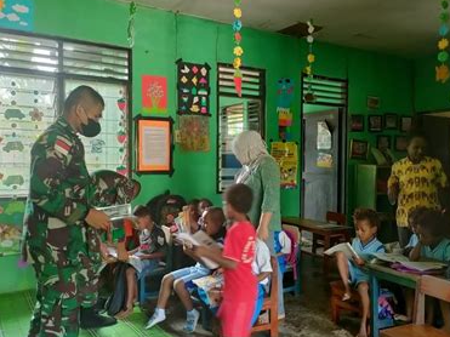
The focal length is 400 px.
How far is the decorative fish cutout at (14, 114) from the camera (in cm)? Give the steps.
Opposite edges: (4, 114), (25, 115)
Physical span ≈ 19.2 cm
Apparent span = √((25 − 4)² + (115 − 114)²) = 21 px
Depth = focal length × physical span / apparent span = 400 × 19.2 / 21 = 365.7 cm
